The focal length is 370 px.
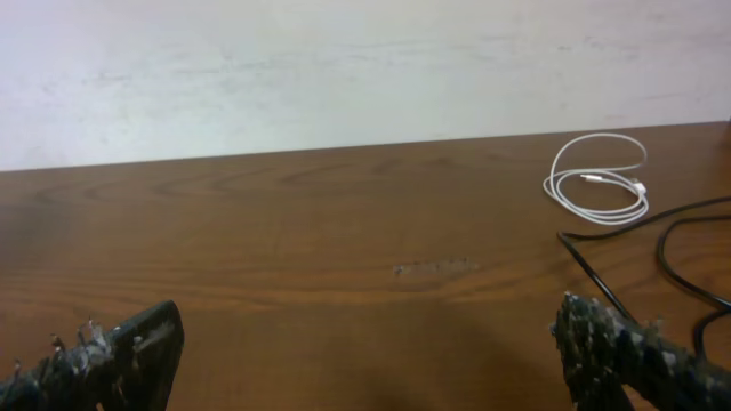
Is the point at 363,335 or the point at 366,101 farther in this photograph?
the point at 366,101

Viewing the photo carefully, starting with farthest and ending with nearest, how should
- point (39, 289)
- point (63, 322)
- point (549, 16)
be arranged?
point (549, 16) > point (39, 289) > point (63, 322)

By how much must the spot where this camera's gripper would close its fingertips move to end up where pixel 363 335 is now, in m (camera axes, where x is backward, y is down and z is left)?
(-0.199, 0.069, -0.002)

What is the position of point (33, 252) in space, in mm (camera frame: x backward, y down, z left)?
(-434, 58, 388)

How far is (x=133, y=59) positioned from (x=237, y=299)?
441 millimetres

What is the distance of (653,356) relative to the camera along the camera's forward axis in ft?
0.216

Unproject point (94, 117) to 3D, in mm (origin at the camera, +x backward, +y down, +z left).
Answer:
(-605, -143, 441)

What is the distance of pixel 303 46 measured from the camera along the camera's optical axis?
539 millimetres

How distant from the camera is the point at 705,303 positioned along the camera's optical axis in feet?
0.953

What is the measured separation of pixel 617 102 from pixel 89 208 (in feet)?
2.604

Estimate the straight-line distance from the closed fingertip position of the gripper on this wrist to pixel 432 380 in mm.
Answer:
191

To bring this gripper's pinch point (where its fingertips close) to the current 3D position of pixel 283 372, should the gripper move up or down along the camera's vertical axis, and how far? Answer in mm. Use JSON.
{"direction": "down", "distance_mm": 90}

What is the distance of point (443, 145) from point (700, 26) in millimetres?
381

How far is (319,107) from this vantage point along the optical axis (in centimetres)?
58.6

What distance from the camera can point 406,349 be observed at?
0.917 ft

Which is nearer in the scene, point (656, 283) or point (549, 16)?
point (656, 283)

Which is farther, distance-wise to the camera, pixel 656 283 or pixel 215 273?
pixel 215 273

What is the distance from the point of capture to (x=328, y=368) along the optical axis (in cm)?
27.2

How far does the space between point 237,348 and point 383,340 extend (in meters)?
0.117

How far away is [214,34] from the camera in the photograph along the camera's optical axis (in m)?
0.534

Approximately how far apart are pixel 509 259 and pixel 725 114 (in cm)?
51.2

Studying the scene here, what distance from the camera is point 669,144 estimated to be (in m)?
0.525

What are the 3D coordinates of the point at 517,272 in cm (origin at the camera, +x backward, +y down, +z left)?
(-33.8, 6.3, -14.3)

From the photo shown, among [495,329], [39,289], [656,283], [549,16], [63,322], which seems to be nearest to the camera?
[495,329]

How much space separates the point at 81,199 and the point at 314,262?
40.7 cm

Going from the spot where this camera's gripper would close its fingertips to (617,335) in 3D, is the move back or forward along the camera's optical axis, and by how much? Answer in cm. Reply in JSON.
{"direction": "back", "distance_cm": 2.0}

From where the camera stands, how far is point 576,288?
31.5cm
